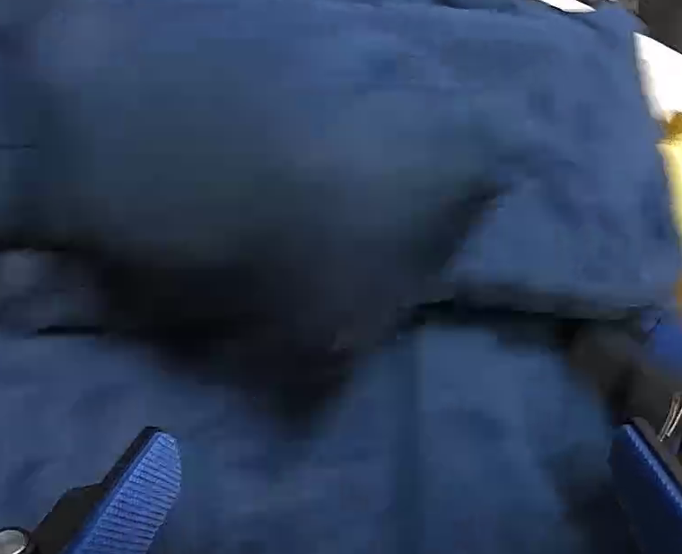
depth of the surface at x=72, y=218 ... 204 millimeters.
depth of the surface at x=192, y=375 ... 247 millimeters.
depth of the surface at x=488, y=455 ... 277 millimeters.
depth of the surface at x=647, y=506 ... 89 millimeters.
depth of the surface at x=445, y=351 ... 288 millimeters.
depth of the surface at x=165, y=244 ... 211 millimeters.
the surface at x=144, y=355 distance from lens ... 242 millimeters.
